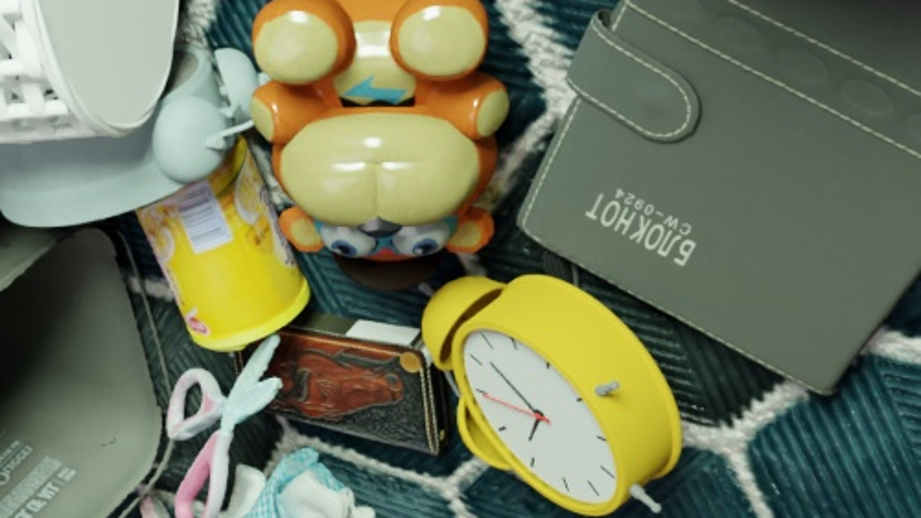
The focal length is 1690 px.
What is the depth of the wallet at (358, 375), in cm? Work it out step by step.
Edge pixels: (271, 361), (441, 401)
True span: about 9.5 cm
Apparent span = sqrt((441 - 271)^2 + (401 - 361)^2) = 175 px
Depth = focal length * true span / apparent span = 1690 * 9.5 / 175 = 91.7 cm
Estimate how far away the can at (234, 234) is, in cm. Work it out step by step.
Edge pixels: (193, 184), (263, 339)
True span: about 8.8 cm
Apparent span = sqrt((263 - 193)^2 + (339 - 184)^2) = 170 px
Depth = focal length * true span / apparent span = 1690 * 8.8 / 170 = 87.5 cm
